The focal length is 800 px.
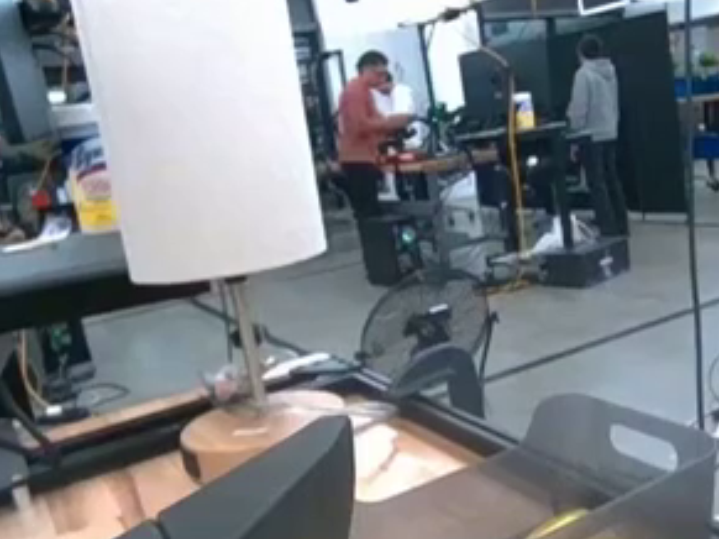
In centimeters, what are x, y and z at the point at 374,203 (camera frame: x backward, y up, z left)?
(-455.3, 36.0, -10.2)

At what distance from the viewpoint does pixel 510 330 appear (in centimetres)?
381.9

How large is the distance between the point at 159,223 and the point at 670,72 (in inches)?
169.48

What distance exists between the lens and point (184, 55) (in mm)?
622

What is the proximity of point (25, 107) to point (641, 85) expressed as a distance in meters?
4.120

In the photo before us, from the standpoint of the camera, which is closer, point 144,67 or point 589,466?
point 589,466

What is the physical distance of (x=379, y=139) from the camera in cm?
449.4

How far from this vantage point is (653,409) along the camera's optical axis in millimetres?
2599

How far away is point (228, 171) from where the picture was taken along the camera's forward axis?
0.635 m

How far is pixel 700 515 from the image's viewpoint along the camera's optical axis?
0.386 m

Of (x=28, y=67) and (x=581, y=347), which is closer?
(x=28, y=67)

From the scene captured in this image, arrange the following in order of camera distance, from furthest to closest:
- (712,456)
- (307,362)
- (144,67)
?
(307,362), (144,67), (712,456)

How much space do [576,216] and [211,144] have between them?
432.8 centimetres

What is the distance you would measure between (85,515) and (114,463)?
0.090m

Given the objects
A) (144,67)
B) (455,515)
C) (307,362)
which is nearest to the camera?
(455,515)

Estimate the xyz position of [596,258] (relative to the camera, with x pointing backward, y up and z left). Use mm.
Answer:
(-4393, 66, -1339)

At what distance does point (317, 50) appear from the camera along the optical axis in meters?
5.107

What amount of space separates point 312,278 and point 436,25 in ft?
5.848

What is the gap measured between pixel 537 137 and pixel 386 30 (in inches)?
51.40

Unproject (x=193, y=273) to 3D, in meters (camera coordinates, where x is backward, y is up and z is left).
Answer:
(-0.642, -0.004, 0.121)

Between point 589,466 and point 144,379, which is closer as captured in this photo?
point 589,466

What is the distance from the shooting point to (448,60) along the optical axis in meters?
5.197

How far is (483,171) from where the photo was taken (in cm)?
497.3
